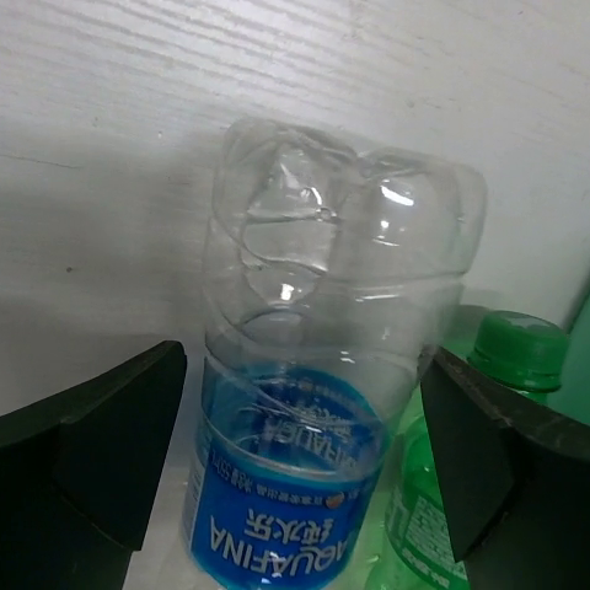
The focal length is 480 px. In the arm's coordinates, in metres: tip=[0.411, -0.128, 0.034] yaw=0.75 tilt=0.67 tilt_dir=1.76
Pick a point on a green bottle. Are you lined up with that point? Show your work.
Green bottle: at (518, 349)
Going straight down, the gripper lands at: (299, 353)
Offset right in the image: about 0.071 m
Offset up in the image: about -0.003 m
Image right, in the arm's axes = (cos(yaw), sin(yaw)) = (cos(0.75), sin(0.75)) = (0.732, 0.682)
Image up, in the arm's axes = (-sin(yaw), cos(yaw)) = (-0.682, 0.732)
Move = offset right * image right + offset up * image up = 0.071 * (0.732, 0.682) + (-0.003) * (-0.682, 0.732) = (0.054, 0.046) m
New position = tip + move = (0.411, -0.128) + (0.054, 0.046) = (0.465, -0.082) m
Length of the move = sqrt(0.054^2 + 0.046^2) = 0.071 m
Lined up (within 0.02 m)? 0.071 >= 0.02, so no
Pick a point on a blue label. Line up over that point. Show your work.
Blue label: at (289, 470)
Going straight down, the gripper lands at: (299, 353)
Offset right in the image: about -0.014 m
Offset up in the image: about -0.014 m
Image right, in the arm's axes = (cos(yaw), sin(yaw)) = (cos(0.75), sin(0.75)) = (0.732, 0.682)
Image up, in the arm's axes = (-sin(yaw), cos(yaw)) = (-0.682, 0.732)
Move = offset right * image right + offset up * image up = -0.014 * (0.732, 0.682) + (-0.014) * (-0.682, 0.732) = (-0.001, -0.020) m
New position = tip + move = (0.411, -0.128) + (-0.001, -0.020) = (0.410, -0.148) m
Length of the move = sqrt((-0.001)^2 + (-0.020)^2) = 0.02002 m
Lined up already (within 0.02 m)? 0.02002 >= 0.02, so no
